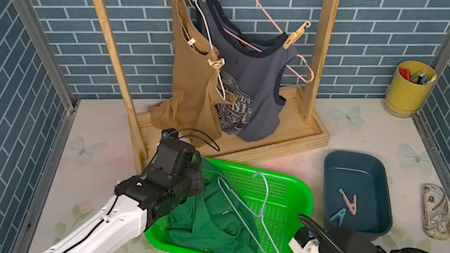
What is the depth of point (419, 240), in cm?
92.9
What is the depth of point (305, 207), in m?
0.884
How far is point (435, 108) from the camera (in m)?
1.189
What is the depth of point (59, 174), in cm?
106.0
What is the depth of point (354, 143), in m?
1.136
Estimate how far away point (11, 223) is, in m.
0.948
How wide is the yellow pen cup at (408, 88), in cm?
12.6
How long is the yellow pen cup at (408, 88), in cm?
18.3
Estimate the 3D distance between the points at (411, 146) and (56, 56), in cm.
112.5
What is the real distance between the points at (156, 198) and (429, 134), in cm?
100.7
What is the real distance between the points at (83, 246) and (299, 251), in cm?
38.0
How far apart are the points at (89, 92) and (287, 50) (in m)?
0.746
